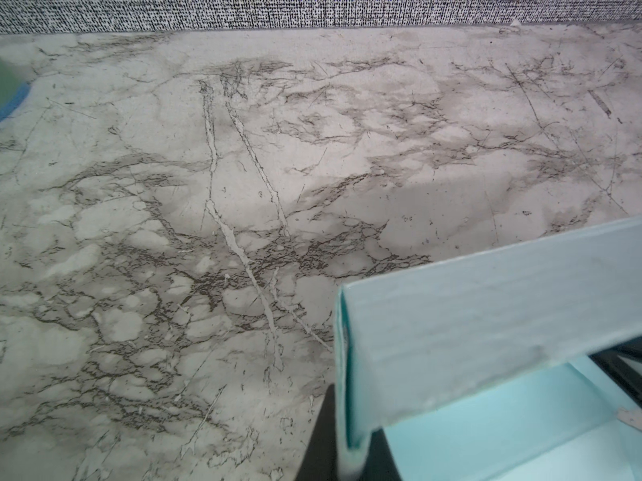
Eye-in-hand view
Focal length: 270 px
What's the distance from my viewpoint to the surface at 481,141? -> about 286 millimetres
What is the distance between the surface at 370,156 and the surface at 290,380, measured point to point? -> about 210 millimetres
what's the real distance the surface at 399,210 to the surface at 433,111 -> about 136 millimetres
